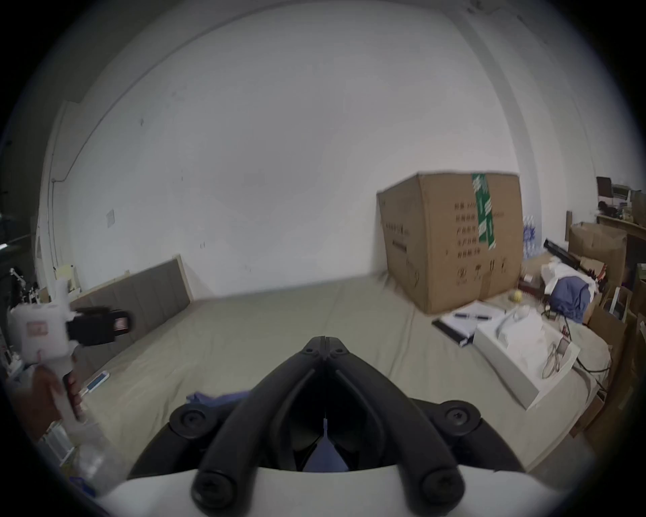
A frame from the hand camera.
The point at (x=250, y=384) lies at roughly 0.441 meters from the camera.
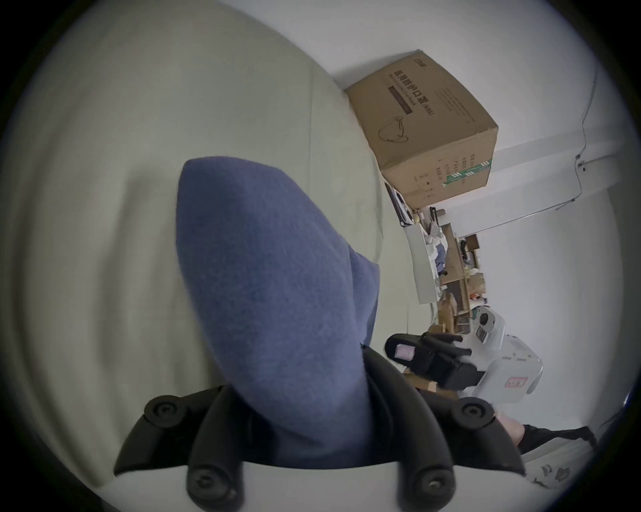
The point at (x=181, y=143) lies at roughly 0.111 meters from the camera.
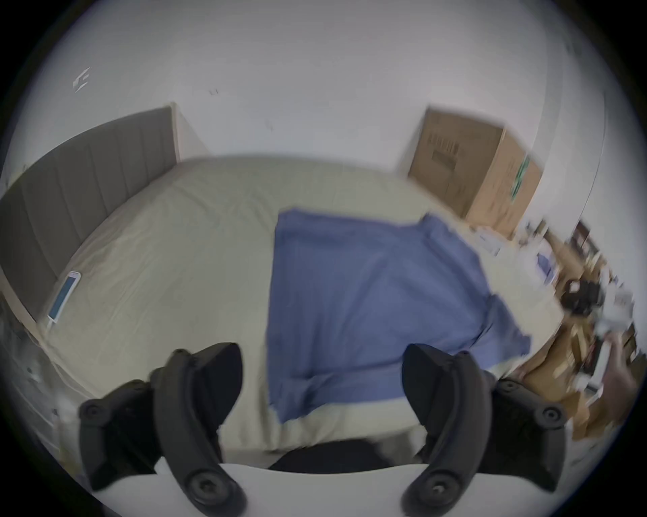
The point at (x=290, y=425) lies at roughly 0.169 meters from the camera.
